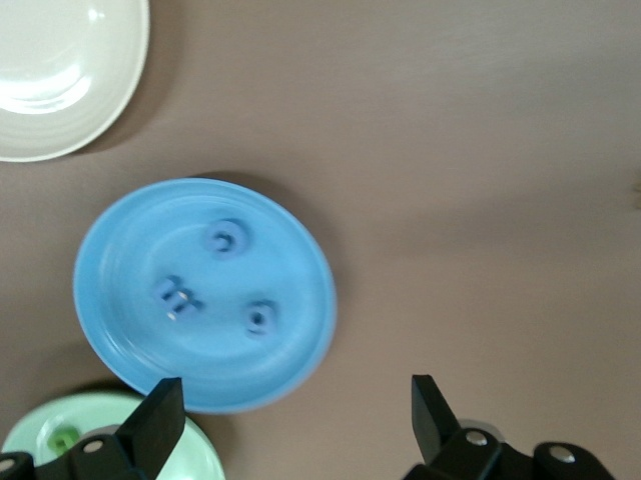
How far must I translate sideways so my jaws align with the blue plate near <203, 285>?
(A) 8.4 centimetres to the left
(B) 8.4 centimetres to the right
A
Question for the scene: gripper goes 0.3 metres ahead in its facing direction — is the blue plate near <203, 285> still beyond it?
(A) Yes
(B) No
B
